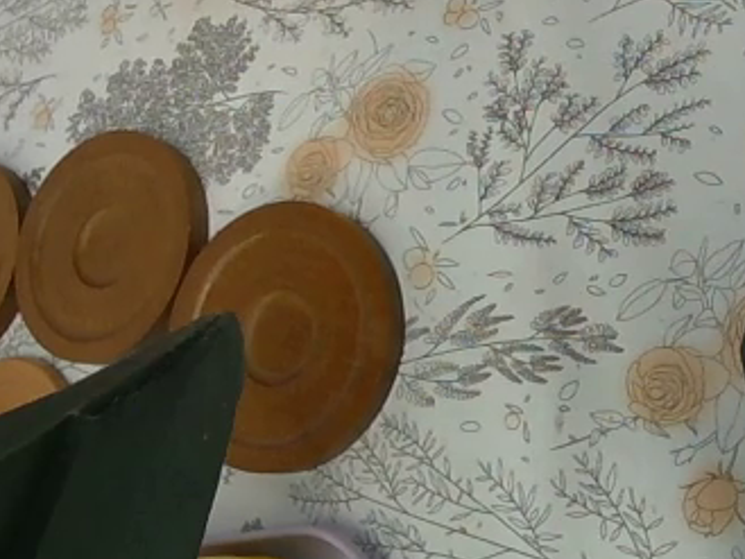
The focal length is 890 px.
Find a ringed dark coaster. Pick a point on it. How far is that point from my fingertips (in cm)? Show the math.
Where the fingertips would meet: at (493, 334), depth ≈ 14.9 cm
Ringed dark coaster: at (114, 229), depth ≈ 40.8 cm
Ahead = object depth − fingertip depth = 40.8 − 14.9 = 25.9 cm
Right of the fingertips ≈ -17.6 cm
Down from the fingertips ≈ -1.5 cm
Distance = √(ahead² + right² + down²) = √(25.9² + (-17.6)² + (-1.5)²) = 31.3 cm
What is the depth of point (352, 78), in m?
0.382
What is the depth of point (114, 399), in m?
0.102
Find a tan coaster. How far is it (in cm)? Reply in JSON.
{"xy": [304, 279], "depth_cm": 35.7}
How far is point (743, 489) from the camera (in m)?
0.279
